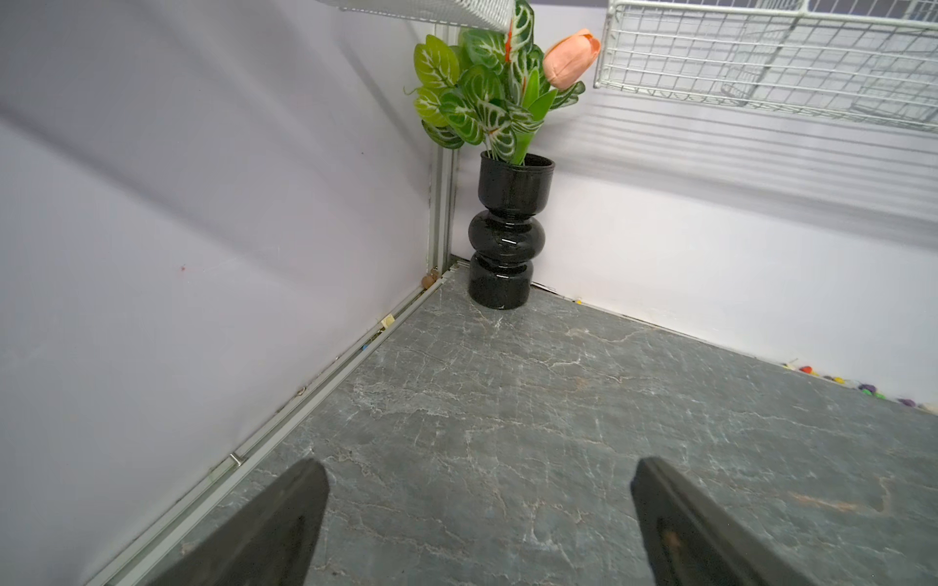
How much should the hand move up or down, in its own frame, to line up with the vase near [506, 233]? Down by 0.038 m.
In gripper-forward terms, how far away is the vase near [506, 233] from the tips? 0.331 m.
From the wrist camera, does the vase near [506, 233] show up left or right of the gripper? Right.
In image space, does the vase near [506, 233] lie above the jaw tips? Yes.
